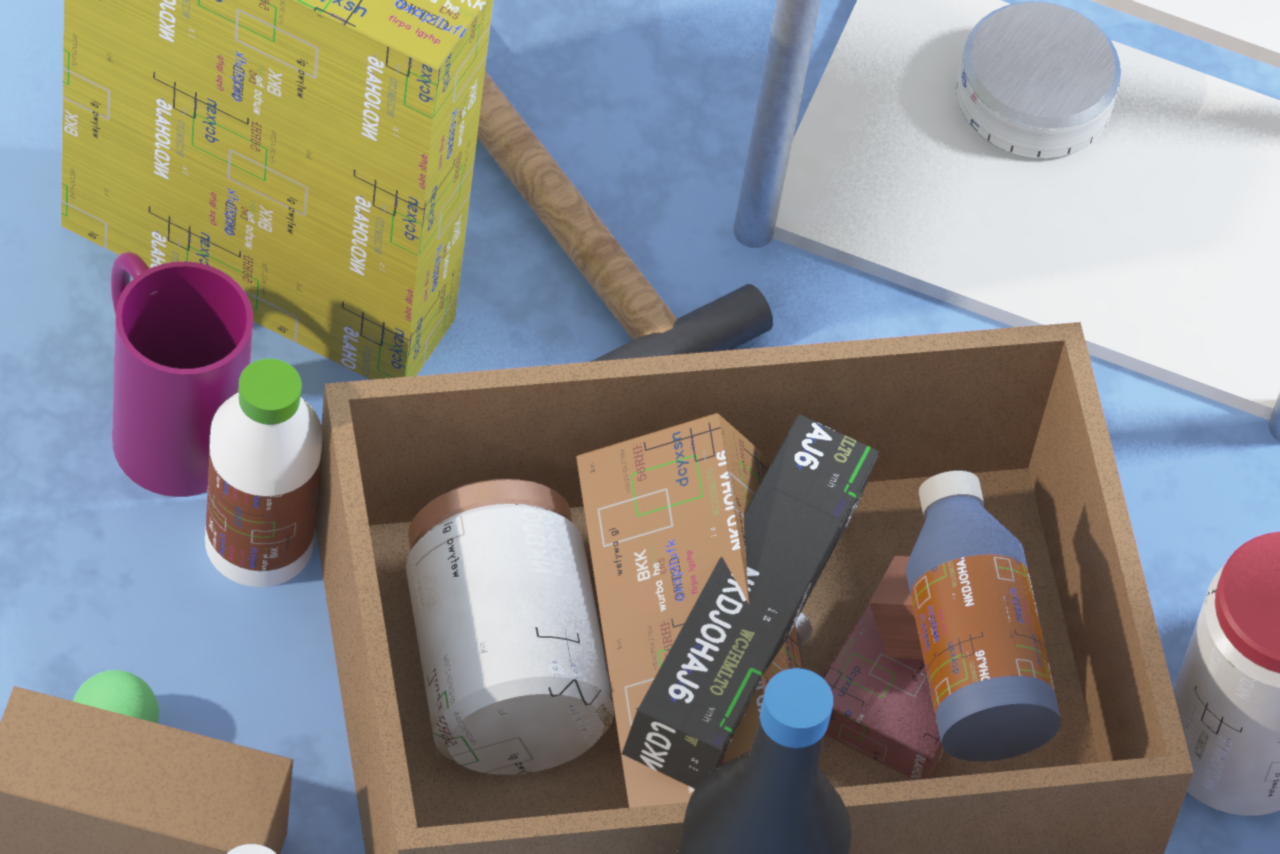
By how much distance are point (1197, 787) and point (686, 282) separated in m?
0.391

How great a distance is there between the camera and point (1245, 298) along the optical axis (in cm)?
283.5

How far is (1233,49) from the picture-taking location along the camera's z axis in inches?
101.83

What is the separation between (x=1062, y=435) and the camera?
2695 millimetres

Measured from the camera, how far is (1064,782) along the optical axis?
2533 millimetres

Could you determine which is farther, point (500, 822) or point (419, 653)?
point (419, 653)

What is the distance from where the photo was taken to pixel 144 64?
104.29 inches

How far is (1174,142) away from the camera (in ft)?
9.473

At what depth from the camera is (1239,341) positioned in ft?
9.249

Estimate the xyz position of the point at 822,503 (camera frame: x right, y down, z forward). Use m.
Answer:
(0.089, 0.037, 2.627)

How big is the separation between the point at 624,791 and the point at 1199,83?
1.802 feet

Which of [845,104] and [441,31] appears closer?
[441,31]

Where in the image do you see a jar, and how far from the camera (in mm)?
(507,628), 2585 mm

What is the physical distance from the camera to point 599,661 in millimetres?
2603

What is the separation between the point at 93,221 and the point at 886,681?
1.580 feet

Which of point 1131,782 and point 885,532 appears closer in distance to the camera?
point 1131,782

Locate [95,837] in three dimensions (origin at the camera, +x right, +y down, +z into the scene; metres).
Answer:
(-0.257, 0.194, 2.543)

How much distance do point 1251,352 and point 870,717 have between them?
12.70 inches
